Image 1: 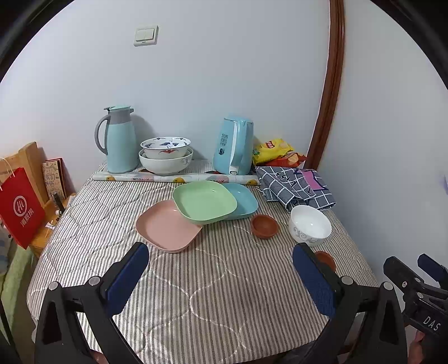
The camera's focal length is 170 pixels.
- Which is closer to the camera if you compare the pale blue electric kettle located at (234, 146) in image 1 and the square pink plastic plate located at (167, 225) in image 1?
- The square pink plastic plate
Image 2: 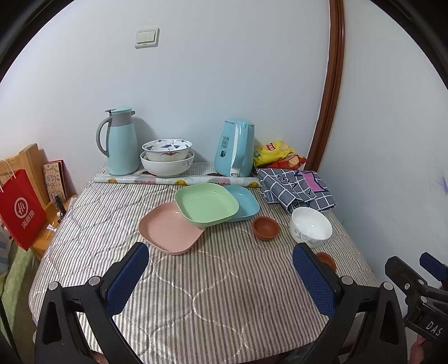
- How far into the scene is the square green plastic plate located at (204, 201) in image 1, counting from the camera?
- Approx. 441mm
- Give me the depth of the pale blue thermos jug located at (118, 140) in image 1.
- Approx. 494mm
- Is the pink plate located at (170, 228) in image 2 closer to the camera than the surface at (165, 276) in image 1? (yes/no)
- No
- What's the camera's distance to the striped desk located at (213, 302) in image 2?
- Approx. 270mm
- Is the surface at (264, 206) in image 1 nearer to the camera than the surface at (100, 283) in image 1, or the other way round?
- The surface at (100, 283) in image 1
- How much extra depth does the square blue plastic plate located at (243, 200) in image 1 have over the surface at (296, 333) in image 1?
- Approx. 289mm
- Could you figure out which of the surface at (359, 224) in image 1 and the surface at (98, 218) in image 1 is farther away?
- The surface at (359, 224) in image 1
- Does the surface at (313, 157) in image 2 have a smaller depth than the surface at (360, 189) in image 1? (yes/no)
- No
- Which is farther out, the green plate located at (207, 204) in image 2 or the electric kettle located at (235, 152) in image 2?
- The electric kettle
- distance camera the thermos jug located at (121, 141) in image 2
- Approx. 501mm
